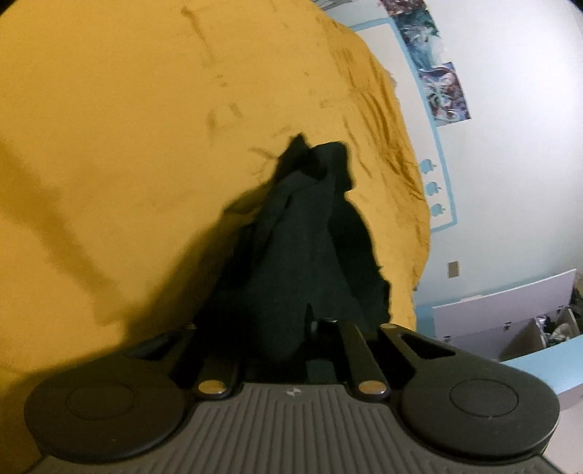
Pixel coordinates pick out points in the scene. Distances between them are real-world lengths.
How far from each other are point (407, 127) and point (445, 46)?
708 millimetres

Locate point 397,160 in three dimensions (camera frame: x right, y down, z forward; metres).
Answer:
(0.586, -0.492, 1.477)

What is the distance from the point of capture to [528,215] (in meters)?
1.709

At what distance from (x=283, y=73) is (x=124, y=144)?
1.049 ft

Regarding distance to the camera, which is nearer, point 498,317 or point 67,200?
point 67,200

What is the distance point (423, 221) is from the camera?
67.91 inches

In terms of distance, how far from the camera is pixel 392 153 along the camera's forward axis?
1.445m

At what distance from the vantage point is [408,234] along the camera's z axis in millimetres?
1556

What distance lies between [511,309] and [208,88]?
8.085 ft

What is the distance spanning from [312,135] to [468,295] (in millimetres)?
2515

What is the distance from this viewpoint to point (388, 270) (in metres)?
0.836

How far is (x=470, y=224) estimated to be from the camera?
1928 millimetres

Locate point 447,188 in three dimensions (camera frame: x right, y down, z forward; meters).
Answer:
(1.135, -0.434, 1.826)

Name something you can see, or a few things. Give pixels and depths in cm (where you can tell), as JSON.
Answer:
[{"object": "small black garment", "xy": [306, 237]}, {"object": "mustard-yellow bedspread", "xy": [128, 146], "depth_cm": 11.0}]

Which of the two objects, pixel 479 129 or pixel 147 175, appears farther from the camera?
pixel 479 129

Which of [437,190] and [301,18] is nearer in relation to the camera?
[301,18]

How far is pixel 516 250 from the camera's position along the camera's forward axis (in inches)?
74.08

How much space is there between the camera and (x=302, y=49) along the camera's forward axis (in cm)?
49.3
